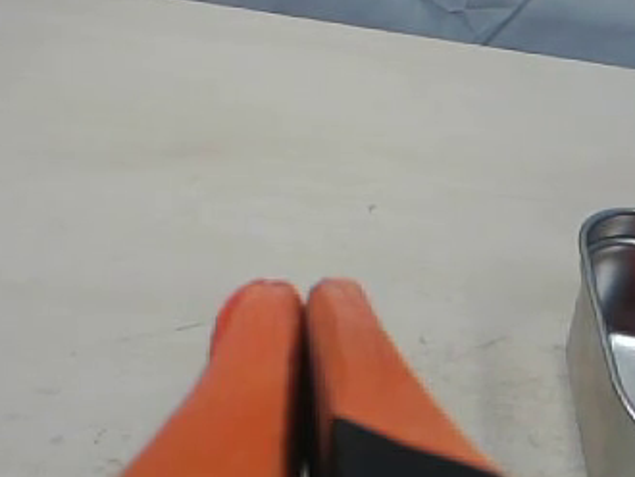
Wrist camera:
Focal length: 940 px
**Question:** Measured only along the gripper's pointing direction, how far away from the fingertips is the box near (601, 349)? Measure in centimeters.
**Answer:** 19 cm

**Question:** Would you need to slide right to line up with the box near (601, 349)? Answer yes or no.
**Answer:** yes

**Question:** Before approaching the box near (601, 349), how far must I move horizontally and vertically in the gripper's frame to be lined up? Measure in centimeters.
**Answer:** 11 cm right, then 13 cm down

